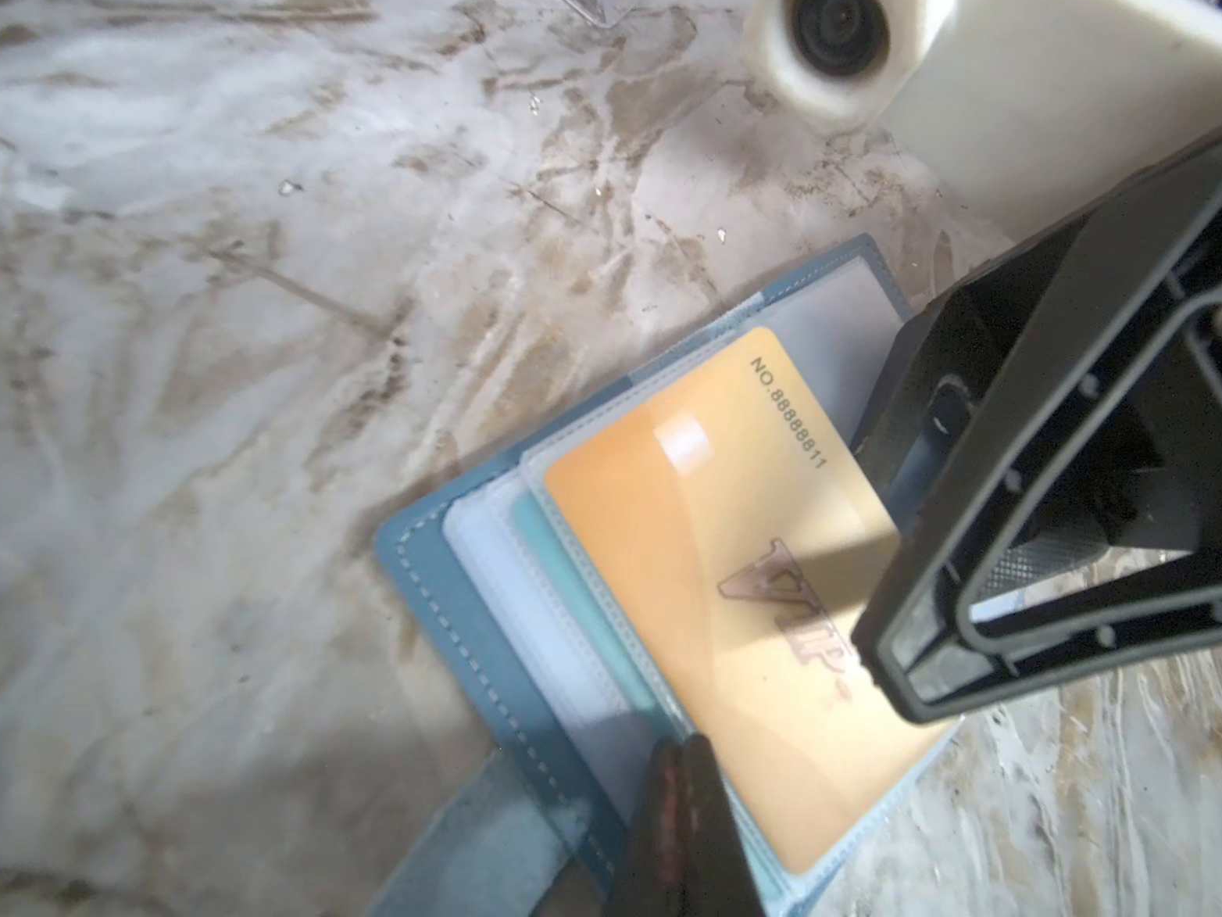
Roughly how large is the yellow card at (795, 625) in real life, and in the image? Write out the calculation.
Actual size ≈ 8.5 cm
Opposite edges: (651, 397), (895, 783)
Apparent size = √((895 − 651)² + (783 − 397)²) = 457 px
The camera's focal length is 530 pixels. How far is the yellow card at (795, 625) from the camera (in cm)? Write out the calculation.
Distance from the camera = focal length × actual size / apparent size = 530 × 8.5 / 457 = 9.9 cm
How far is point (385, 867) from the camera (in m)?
0.084
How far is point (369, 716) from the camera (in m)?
0.089
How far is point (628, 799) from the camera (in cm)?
9.4
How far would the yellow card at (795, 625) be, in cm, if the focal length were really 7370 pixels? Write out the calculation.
Distance from the camera = focal length × actual size / apparent size = 7370 × 8.5 / 457 = 137.1 cm
